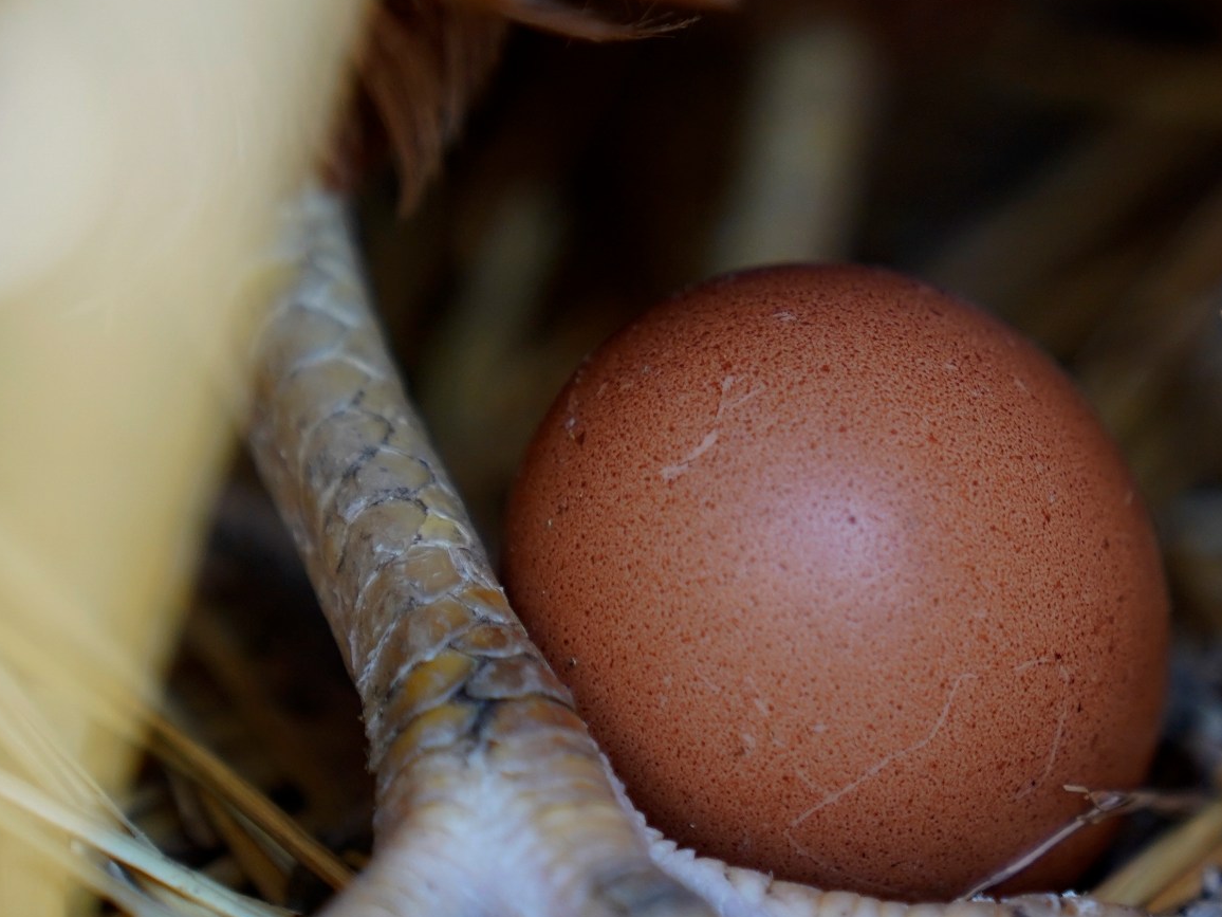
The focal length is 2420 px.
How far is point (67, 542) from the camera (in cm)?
18.7
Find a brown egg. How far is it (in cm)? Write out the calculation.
Pixel: (843, 580)
Opposite edges: (582, 368), (1129, 786)
Apparent size = √((1129 − 582)² + (786 − 368)²) = 688 px
True size ≈ 4.6 cm
Distance from the camera = focal length × true size / apparent size = 2420 × 4.6 / 688 = 16.2 cm
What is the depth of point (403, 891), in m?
0.144
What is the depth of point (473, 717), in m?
0.153
